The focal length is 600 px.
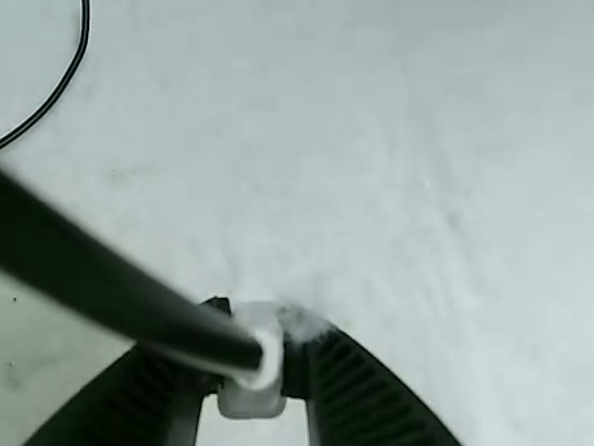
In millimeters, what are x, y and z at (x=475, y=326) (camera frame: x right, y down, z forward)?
(68, 40, 231)

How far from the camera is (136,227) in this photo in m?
0.250

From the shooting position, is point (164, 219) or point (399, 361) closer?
point (399, 361)

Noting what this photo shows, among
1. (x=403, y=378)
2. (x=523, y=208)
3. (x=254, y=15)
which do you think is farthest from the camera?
(x=254, y=15)

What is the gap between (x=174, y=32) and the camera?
286 mm

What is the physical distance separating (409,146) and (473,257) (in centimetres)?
5.5

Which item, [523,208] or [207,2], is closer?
[523,208]

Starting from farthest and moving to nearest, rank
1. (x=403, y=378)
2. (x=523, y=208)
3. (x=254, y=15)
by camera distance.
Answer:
(x=254, y=15) > (x=523, y=208) > (x=403, y=378)

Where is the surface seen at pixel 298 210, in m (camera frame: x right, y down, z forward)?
(0.001, -0.005, 0.251)

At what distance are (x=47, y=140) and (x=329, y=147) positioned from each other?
12.4 cm

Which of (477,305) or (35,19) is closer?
(477,305)

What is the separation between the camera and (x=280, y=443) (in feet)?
0.714

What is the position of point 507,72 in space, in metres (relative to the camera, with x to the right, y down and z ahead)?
(0.093, -0.066, 0.272)

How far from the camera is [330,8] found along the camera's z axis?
0.945ft

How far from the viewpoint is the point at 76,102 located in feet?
0.898

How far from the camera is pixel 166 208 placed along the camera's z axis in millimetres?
253

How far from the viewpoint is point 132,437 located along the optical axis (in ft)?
0.298

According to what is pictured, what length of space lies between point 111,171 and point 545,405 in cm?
19.6

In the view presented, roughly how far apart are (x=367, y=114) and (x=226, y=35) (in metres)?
0.078

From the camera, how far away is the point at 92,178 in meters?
0.259

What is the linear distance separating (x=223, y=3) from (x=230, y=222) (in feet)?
0.370

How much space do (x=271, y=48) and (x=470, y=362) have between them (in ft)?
0.535

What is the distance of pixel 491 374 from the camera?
0.734 ft
